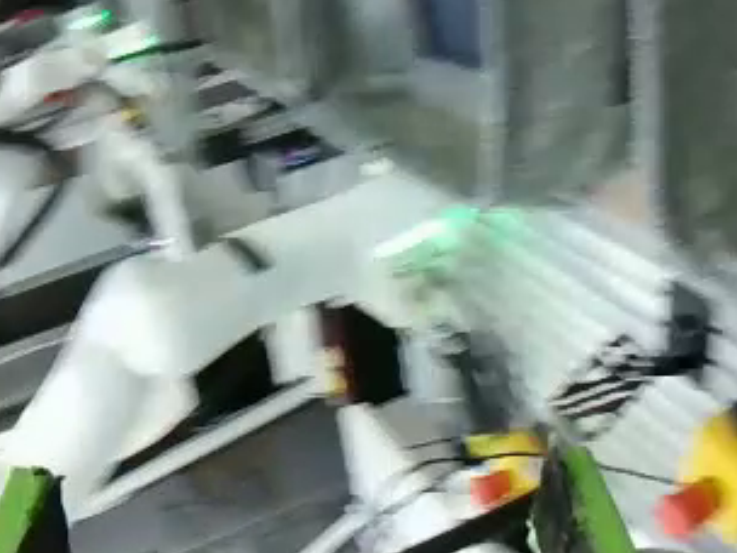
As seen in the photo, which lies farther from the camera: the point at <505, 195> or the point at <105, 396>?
point at <105, 396>
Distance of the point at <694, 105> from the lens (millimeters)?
313
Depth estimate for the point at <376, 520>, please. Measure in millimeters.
1154
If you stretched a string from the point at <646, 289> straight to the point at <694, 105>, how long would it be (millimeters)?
423
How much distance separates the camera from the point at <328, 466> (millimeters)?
4314
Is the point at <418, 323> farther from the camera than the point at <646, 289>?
Yes.
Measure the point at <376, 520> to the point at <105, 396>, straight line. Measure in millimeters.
420
